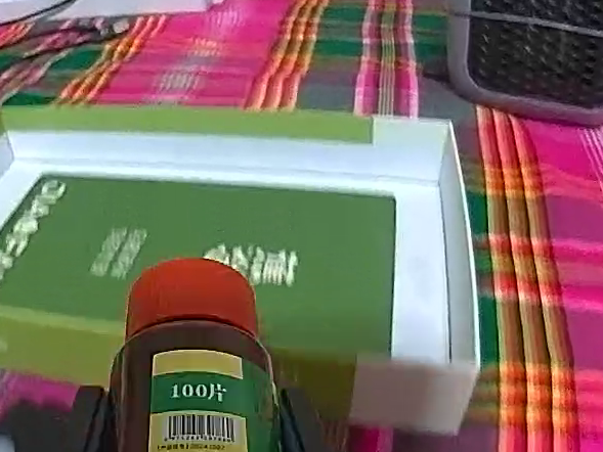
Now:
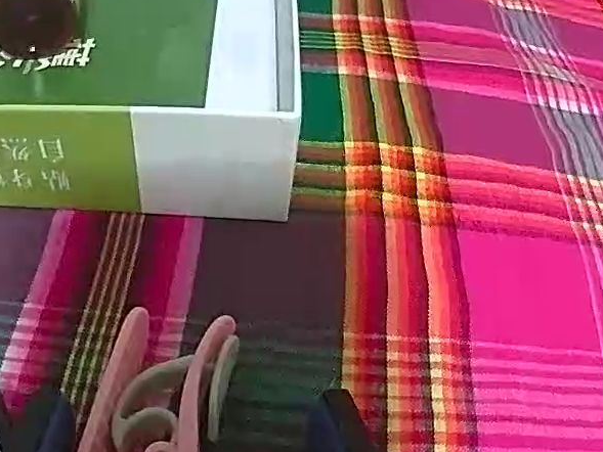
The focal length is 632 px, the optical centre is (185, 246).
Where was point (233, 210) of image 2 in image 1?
[417, 426]
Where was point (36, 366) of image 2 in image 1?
out of view
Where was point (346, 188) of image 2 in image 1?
[500, 403]
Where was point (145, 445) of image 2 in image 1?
out of view
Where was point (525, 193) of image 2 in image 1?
out of view
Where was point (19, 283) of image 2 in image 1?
out of view
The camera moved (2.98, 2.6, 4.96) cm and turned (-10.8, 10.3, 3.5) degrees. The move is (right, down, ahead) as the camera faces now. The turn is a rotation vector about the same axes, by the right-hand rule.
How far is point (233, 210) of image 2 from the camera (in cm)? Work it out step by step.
Match in image 1: (417, 426)
Lens distortion: too large to triangulate
Estimated depth ~ 15.8 cm
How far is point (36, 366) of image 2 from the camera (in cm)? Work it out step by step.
Match in image 1: out of view, so can't triangulate
Estimated depth ~ 13.7 cm
